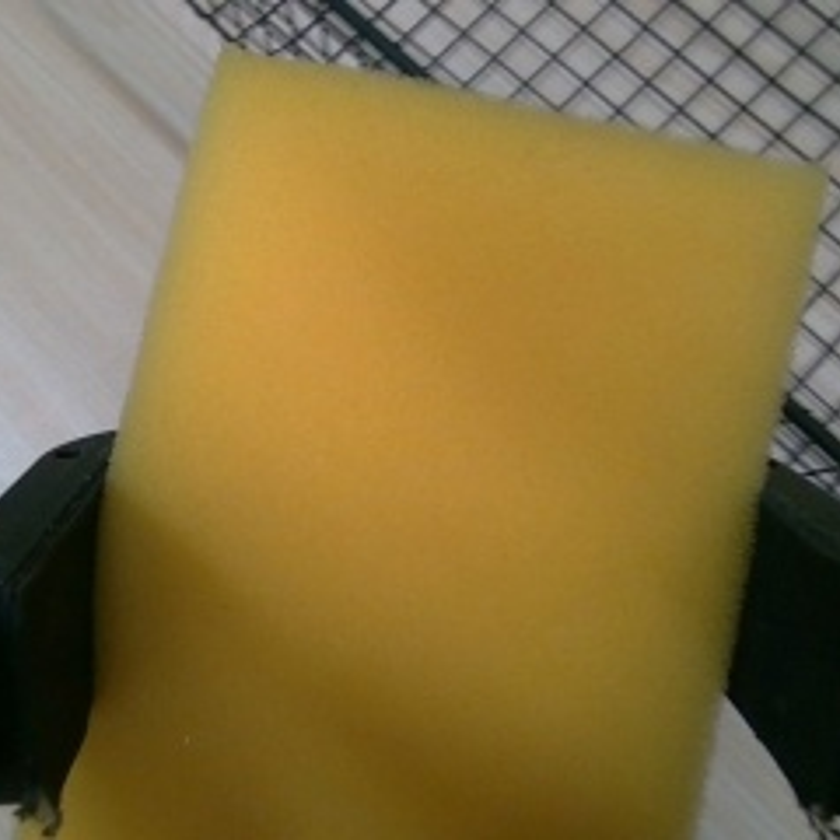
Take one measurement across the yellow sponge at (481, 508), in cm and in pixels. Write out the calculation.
True size ≈ 6.6 cm
Opposite edges: (121, 435), (742, 562)
Size in the image = √((742 − 121)² + (562 − 435)²) = 634 px
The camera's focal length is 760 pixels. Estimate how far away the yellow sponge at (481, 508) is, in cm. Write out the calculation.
Depth = focal length × true size / size in the image = 760 × 6.6 / 634 = 7.9 cm
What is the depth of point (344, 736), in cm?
7.8
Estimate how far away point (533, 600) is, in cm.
7.6
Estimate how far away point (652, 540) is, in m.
0.08
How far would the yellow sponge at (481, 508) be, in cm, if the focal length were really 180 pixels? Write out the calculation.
Depth = focal length × true size / size in the image = 180 × 6.6 / 634 = 1.9 cm
